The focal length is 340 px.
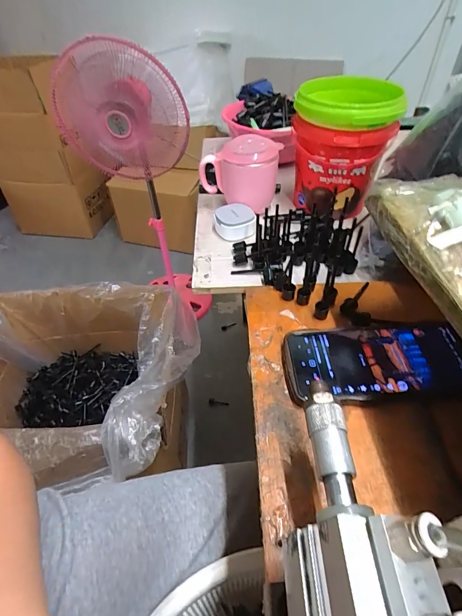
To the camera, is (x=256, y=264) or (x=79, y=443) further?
(x=79, y=443)

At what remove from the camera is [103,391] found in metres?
0.87

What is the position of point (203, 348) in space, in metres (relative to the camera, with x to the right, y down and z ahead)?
(-0.101, 0.150, 1.246)

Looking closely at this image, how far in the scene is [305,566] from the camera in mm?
166

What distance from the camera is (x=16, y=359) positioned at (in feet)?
2.81

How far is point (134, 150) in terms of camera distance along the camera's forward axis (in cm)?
91.2

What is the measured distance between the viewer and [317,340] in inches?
12.91

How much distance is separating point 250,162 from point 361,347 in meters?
0.28

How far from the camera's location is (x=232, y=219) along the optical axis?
1.540 ft

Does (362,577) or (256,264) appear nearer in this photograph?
(362,577)

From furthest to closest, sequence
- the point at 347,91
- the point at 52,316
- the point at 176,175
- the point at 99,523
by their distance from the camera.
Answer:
the point at 176,175 → the point at 52,316 → the point at 347,91 → the point at 99,523

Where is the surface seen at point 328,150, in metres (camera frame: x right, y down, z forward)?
(0.123, -0.199, 0.432)

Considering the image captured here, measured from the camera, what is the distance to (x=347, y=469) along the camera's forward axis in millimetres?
189

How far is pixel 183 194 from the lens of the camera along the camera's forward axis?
4.672ft

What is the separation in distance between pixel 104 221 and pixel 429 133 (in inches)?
73.26

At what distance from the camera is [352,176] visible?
0.45m

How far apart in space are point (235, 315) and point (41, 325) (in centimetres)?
69.3

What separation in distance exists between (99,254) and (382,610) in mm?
1881

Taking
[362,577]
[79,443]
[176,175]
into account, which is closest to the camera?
[362,577]

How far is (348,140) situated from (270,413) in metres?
0.33

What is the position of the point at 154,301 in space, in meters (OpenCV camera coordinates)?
(-0.171, -0.015, 0.767)

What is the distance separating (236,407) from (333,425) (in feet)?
3.01

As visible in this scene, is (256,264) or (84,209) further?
(84,209)
